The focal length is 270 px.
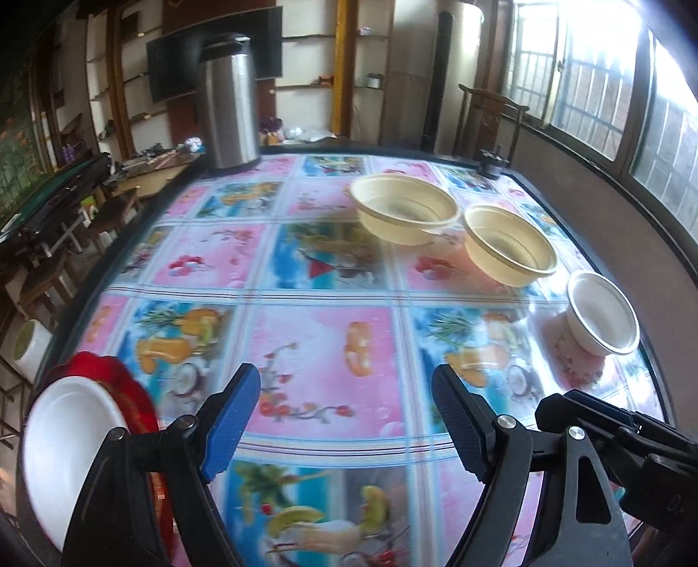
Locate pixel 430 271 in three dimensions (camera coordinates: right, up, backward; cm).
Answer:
(9.5, 2.7, -29.3)

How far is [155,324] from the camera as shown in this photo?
22.5 centimetres

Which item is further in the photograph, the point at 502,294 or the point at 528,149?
the point at 528,149

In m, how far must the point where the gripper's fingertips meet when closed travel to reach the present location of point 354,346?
0.096

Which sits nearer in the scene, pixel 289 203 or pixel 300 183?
pixel 289 203

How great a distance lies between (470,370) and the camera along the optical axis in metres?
0.212

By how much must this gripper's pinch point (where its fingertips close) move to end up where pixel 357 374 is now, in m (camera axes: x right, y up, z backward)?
(0.009, -0.028, -0.078)

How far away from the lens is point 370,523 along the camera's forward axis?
13.0cm

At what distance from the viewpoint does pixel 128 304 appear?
236 millimetres

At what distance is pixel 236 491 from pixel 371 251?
27.5cm

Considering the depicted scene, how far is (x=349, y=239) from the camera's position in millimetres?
325

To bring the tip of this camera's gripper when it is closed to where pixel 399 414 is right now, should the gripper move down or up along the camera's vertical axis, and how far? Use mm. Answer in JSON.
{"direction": "down", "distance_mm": 55}

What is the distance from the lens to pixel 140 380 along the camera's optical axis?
18.3 centimetres

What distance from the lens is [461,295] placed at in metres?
0.271

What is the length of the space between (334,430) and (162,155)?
109.41 inches

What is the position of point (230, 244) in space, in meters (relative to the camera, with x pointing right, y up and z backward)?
(-0.146, 0.065, -0.314)

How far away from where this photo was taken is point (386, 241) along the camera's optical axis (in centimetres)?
32.6

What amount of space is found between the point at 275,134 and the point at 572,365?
2254mm

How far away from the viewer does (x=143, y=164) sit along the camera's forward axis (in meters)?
1.750

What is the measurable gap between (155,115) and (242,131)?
244.5 centimetres

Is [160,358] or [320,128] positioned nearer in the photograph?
[160,358]

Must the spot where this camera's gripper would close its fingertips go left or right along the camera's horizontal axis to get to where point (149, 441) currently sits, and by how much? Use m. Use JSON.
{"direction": "left", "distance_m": 0.063}

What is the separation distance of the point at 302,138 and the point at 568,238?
201.0 cm

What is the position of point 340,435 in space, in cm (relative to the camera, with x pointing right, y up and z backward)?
(-0.4, -10.0, -17.4)

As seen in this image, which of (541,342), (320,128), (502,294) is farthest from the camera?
(320,128)

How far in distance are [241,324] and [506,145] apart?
6.040 feet

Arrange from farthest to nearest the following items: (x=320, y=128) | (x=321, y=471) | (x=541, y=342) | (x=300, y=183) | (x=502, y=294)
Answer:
1. (x=320, y=128)
2. (x=300, y=183)
3. (x=502, y=294)
4. (x=541, y=342)
5. (x=321, y=471)
